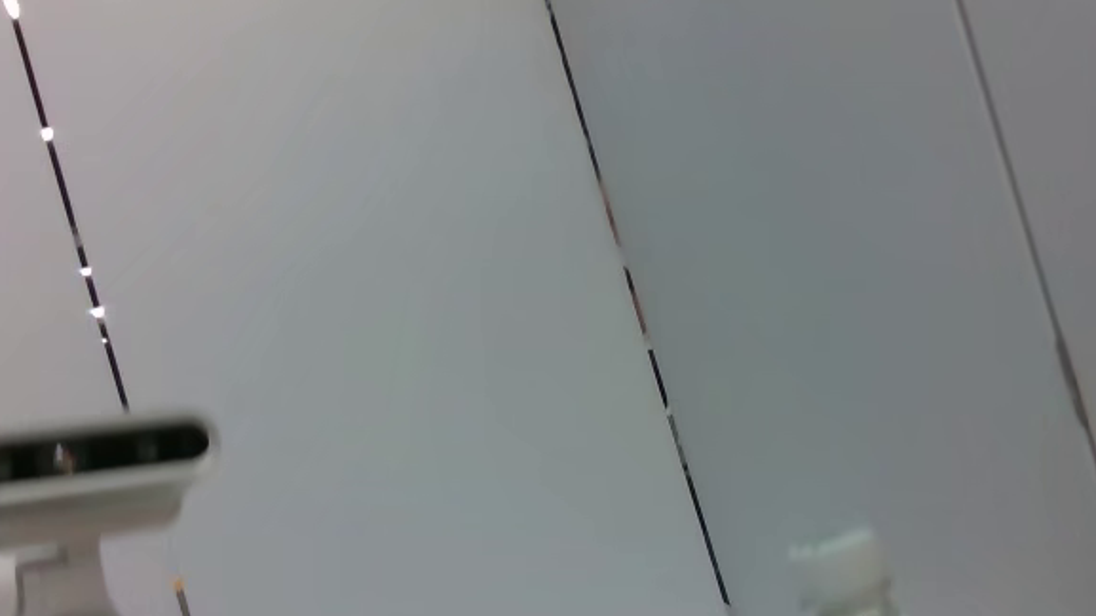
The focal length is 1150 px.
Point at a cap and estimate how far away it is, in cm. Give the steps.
Pixel: (838, 569)
Endpoints: (792, 580), (882, 555)
Span in pixels = √((882 − 792)² + (580 − 555)²) = 93 px
Actual span ≈ 3.2 cm
Depth = focal length × actual span ÷ span in pixels = 1150 × 3.2 ÷ 93 = 39.6 cm
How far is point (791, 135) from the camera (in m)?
0.753
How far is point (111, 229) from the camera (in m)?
0.827
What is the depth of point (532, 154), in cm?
94.6
